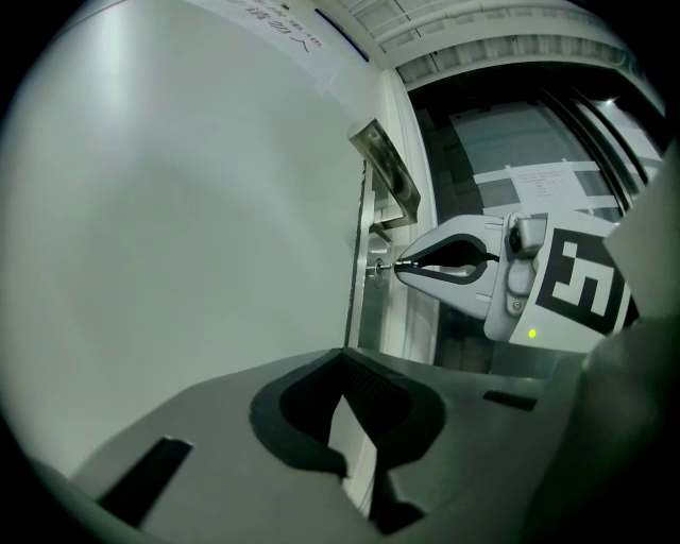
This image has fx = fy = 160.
- Camera-to-pixel column 424, row 247 range?
- Roughly 15.3cm from the viewpoint.
- Estimate depth: pixel column 461, row 234.
- Maybe 13.1cm.
- Determine whether pixel column 354, row 337 or pixel column 466, row 301 is closer to the camera.
- It looks like pixel column 466, row 301 is nearer.
- I'm trying to tell which is farther from the camera, pixel column 202, row 341 or pixel column 269, row 273.
- It's pixel column 269, row 273.
- is the camera less than 5cm away from pixel column 243, row 151
Yes or no?
- No
- Straight-line distance, pixel column 202, row 341 to pixel column 461, row 234?
- That's roughly 22.0cm.
- Could you tell me how far apart pixel column 354, row 337 and pixel column 269, row 273 really are?
- Approximately 11.0cm.
